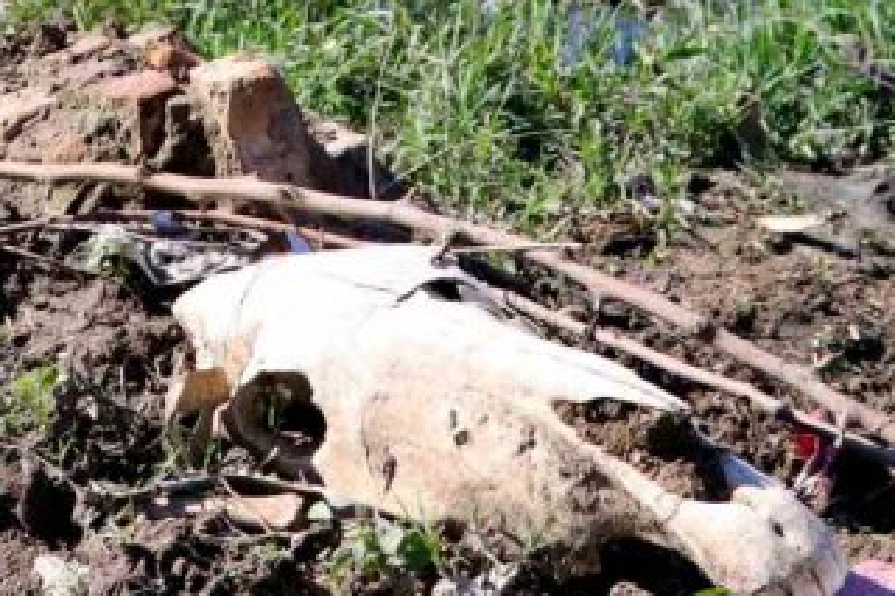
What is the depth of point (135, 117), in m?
3.531
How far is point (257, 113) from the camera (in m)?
3.424
